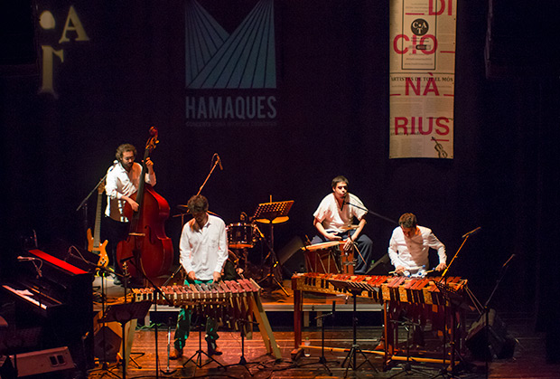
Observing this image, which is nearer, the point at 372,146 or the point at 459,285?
the point at 459,285

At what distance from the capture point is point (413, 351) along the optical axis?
12844 millimetres

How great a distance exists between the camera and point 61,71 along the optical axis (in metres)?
17.0

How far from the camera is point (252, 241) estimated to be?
1553 centimetres

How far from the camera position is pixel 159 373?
11.8 m

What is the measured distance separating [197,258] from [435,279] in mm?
2593

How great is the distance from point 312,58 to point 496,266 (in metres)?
3.79

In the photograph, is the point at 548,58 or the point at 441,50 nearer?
the point at 548,58

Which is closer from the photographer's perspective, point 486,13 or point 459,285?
point 459,285

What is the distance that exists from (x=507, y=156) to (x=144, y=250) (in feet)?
17.5

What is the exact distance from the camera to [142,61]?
17.0m

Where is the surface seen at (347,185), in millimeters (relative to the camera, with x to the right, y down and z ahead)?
(849, -46, 15641)

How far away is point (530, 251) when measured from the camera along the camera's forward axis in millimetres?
16562

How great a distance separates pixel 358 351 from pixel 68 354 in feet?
9.54

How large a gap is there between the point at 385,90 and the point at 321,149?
4.07 feet

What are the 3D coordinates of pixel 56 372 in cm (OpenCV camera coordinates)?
(-190, 155, 1055)

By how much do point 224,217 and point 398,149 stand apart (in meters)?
2.65

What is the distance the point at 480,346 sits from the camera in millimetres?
12273

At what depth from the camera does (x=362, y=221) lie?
627 inches

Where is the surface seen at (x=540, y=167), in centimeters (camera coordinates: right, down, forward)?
(318, -26, 1511)

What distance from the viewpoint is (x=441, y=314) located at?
1168 centimetres
